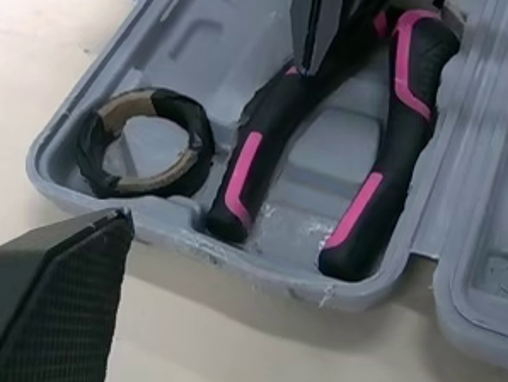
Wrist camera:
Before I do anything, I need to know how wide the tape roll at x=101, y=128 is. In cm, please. 4.4 cm.
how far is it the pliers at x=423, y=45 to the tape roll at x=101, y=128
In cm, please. 10.9 cm.
